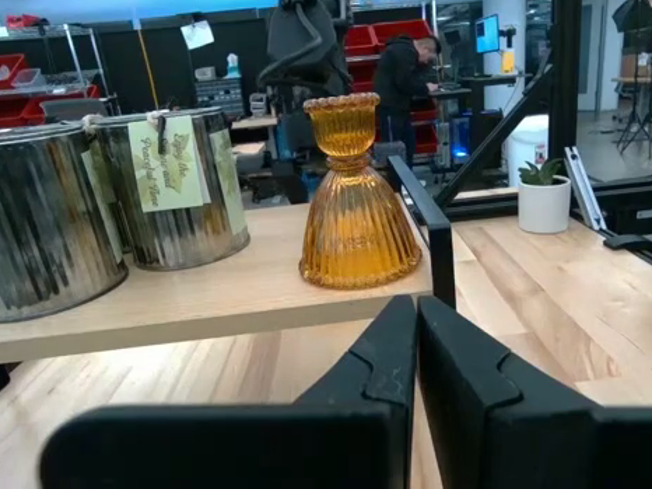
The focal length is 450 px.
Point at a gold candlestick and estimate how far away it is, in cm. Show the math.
Location: (360, 245)
Opposite edges: (360, 94), (360, 287)
Size in pixels = 287 − 94 = 193 px
Real size ≈ 9.2 cm
Distance from the camera = focal length × real size / size in pixels = 450 × 9.2 / 193 = 21.5 cm
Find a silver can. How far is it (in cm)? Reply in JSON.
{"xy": [21, 215], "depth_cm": 21.7}
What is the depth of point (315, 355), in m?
0.453
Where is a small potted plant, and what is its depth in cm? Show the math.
Location: (543, 194)
Opposite edges: (544, 163), (544, 233)
Size in pixels = 233 − 163 = 70 px
Real size ≈ 10.8 cm
Distance from the camera = focal length × real size / size in pixels = 450 × 10.8 / 70 = 69.4 cm
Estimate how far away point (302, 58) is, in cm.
41.0
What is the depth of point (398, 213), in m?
0.236
